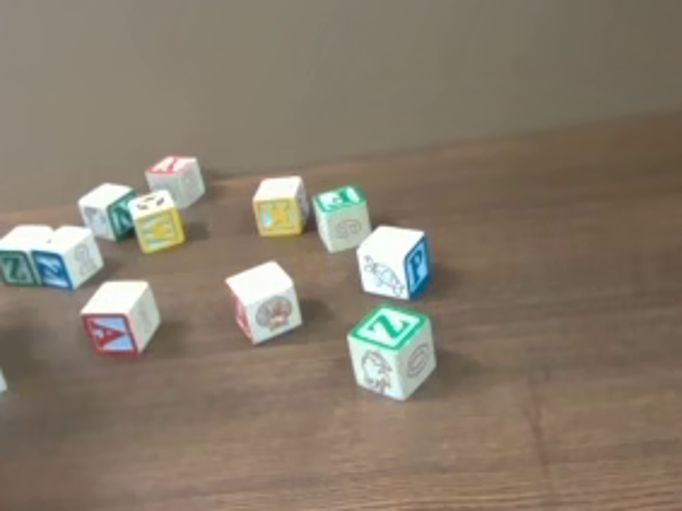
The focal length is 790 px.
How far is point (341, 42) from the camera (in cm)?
59.9
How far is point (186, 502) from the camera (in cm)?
33.8
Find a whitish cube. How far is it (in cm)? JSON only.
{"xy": [266, 307], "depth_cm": 42.7}
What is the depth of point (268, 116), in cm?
62.4
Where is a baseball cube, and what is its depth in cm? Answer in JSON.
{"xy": [391, 343], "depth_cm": 36.8}
